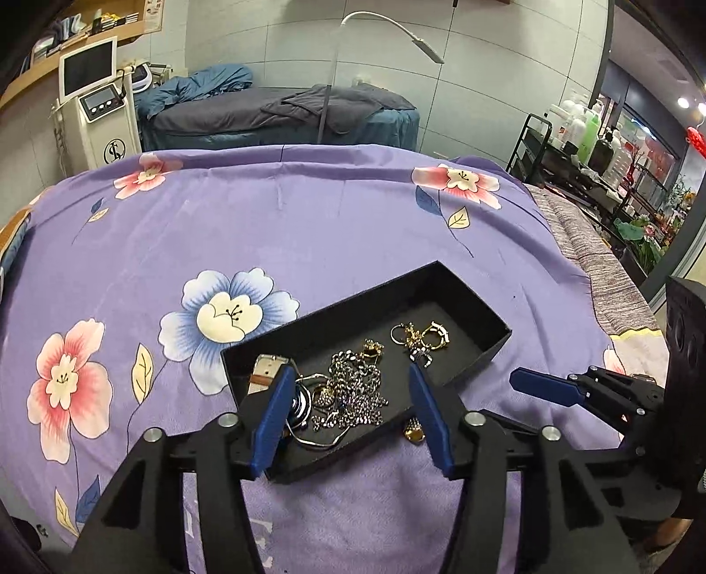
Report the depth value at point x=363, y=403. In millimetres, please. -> 186 mm.
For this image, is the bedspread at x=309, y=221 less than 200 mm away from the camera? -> Nope.
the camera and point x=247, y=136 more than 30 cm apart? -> Yep.
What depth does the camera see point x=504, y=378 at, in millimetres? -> 197 mm.
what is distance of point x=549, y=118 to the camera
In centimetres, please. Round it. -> 60 cm.
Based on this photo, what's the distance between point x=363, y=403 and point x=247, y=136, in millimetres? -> 1021 mm.
